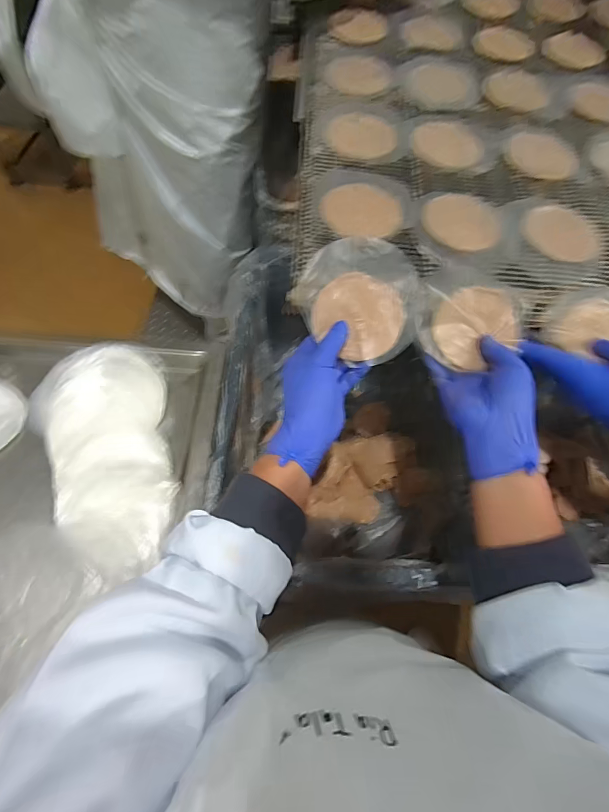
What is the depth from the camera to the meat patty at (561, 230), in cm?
42.1
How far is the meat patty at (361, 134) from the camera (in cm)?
46.6
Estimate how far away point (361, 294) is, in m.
0.362
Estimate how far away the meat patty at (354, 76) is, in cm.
52.0
